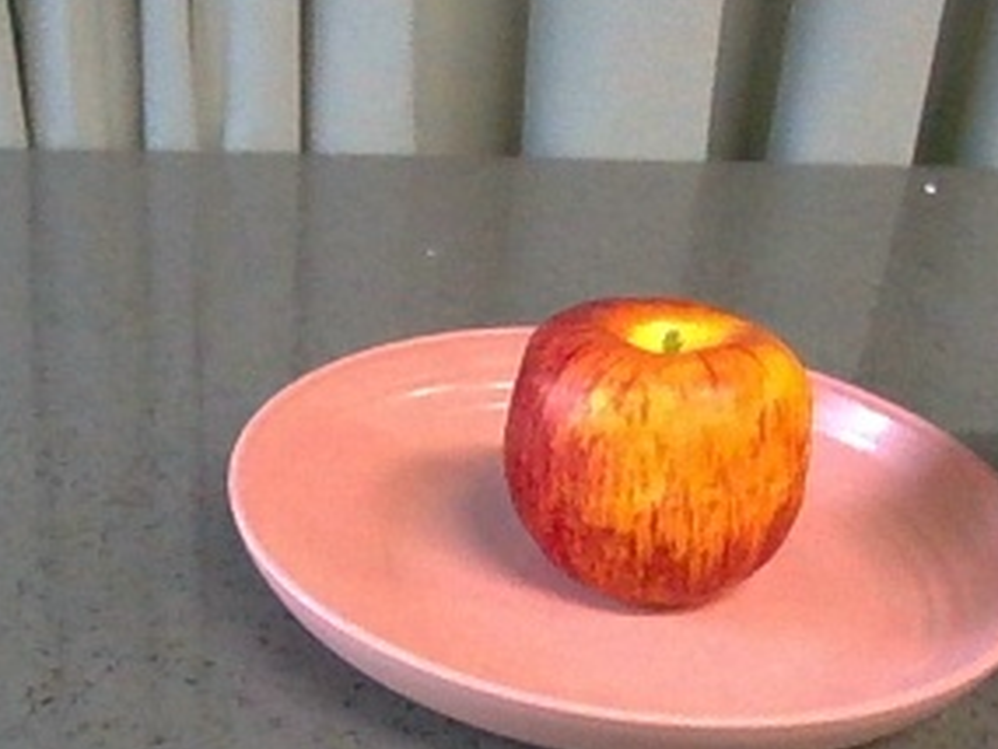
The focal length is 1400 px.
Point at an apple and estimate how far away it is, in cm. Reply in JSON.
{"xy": [656, 449], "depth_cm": 30.2}
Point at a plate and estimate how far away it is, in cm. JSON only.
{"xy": [386, 551], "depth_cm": 35.9}
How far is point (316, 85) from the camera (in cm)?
71.1
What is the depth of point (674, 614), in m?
0.336
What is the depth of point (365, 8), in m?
0.686
